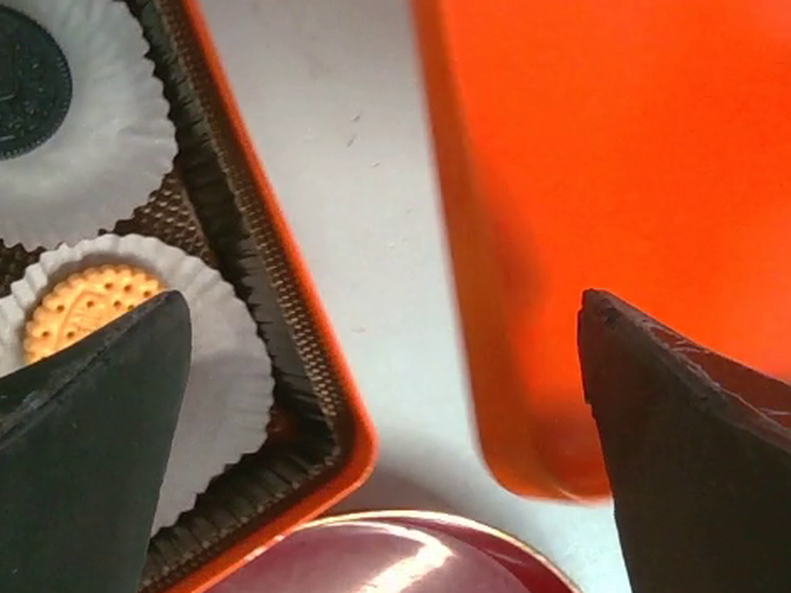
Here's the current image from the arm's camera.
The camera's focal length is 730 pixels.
Prompt: Is the gripper to the left of the tan cookie in the image? Yes or no?
Response: No.

Prompt: Fingertips to the orange plastic lid, what's the distance?
Response: 12.2 centimetres.

Prompt: how much further does the gripper need to advance to be level with the tan cookie
Response: 4.2 centimetres.

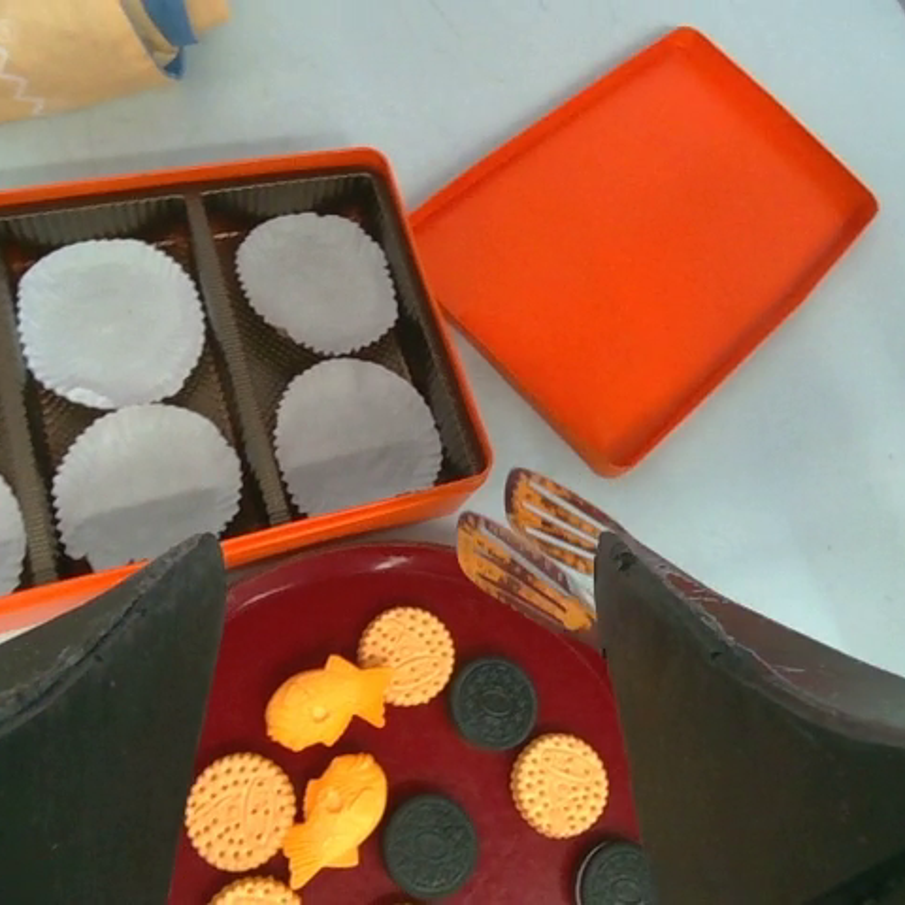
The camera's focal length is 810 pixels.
Prompt: Is the gripper to the left of the orange tray at pixel (x=638, y=236) in the image? Yes or no?
Response: Yes.

Prompt: Fingertips to the dark red plate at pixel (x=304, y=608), what's the distance?
Response: 26.9 centimetres.

Prompt: how much further does the gripper need to advance to be level with the black disc at pixel (x=493, y=689)
Response: 8.6 centimetres.

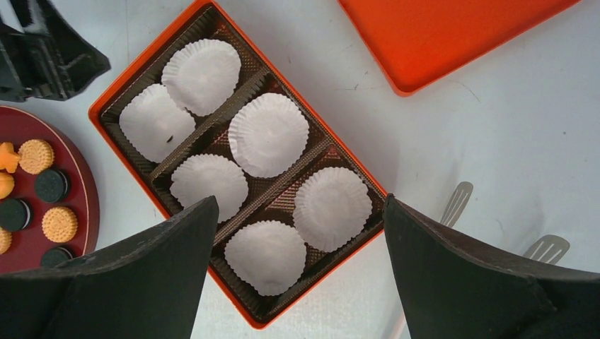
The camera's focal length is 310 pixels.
Prompt: Is the gripper to the left of the orange box at pixel (x=203, y=22) in the image? Yes or no?
Response: No.

Prompt: Fingertips to the orange tray at pixel (x=426, y=35), what's the distance?
Response: 30.0 centimetres.

Prompt: how much further does the gripper need to advance to be level with the tan cookie at pixel (x=59, y=220)
Response: 11.9 centimetres.

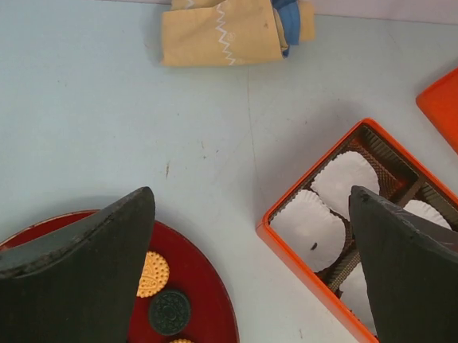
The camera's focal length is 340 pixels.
Prompt: Is the gripper to the left of the white paper liner at pixel (x=348, y=172) in the image? Yes or no?
Response: Yes.

Prompt: Fingertips to the tan disc at pixel (x=153, y=281), what's the distance?
Response: 27.7 centimetres.

Prompt: how much further does the gripper need to advance to be level with the white paper liner at pixel (x=348, y=172)
Response: 18.5 centimetres.

